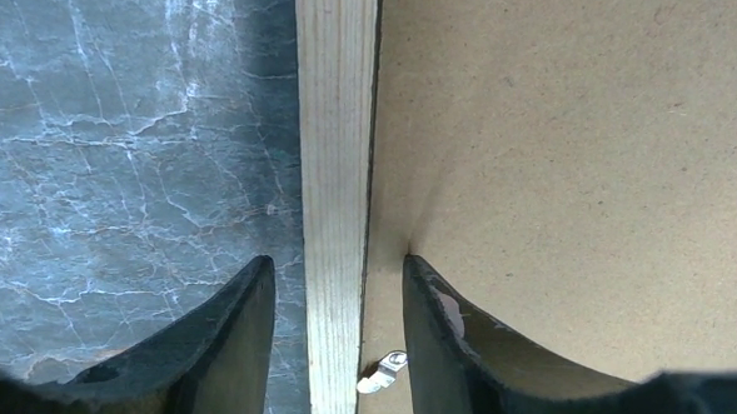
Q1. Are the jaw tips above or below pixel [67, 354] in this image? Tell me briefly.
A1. In the image, the jaw tips are above pixel [67, 354].

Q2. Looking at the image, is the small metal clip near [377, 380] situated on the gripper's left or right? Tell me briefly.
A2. Looks like right.

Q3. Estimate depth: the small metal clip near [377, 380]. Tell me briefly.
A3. Looks like 20.3 cm.

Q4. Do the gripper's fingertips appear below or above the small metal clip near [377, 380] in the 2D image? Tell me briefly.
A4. The gripper's fingertips appear above the small metal clip near [377, 380] in the 2D image.

